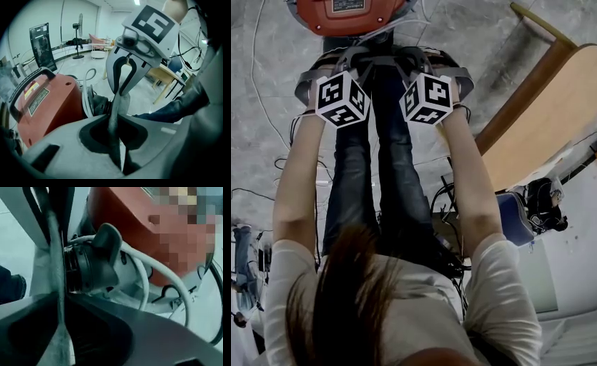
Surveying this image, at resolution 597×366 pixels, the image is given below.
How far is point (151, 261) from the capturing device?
11.6cm

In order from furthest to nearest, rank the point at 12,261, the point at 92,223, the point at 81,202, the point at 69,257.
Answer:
the point at 12,261 > the point at 92,223 > the point at 69,257 > the point at 81,202

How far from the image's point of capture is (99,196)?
5.24 inches

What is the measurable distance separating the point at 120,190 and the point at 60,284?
128 mm

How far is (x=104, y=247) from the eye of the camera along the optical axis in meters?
0.12

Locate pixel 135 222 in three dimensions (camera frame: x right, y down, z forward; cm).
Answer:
(2.6, -5.1, 11.2)

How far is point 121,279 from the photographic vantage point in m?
0.15

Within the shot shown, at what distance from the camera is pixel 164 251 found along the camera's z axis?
0.13m

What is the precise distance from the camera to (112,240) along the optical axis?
10.5 centimetres

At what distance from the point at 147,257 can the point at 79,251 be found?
0.236 ft

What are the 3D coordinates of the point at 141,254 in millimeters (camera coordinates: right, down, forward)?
(30, -20, 120)

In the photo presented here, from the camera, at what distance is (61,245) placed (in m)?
0.12

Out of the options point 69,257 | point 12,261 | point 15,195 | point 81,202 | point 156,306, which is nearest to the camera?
point 15,195

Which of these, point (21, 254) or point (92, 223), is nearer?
point (92, 223)

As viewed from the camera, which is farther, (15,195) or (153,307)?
(153,307)

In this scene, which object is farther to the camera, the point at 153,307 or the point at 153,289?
the point at 153,307

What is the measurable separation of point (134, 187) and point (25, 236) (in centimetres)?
63.6

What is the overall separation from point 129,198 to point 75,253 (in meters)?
0.09

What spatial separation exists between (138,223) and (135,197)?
0.134 ft

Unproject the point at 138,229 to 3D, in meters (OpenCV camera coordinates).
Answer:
(0.029, -0.045, 0.116)

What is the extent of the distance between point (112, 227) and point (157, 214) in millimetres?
66

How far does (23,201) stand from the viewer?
6.7 cm

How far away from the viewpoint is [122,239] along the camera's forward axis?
135 mm
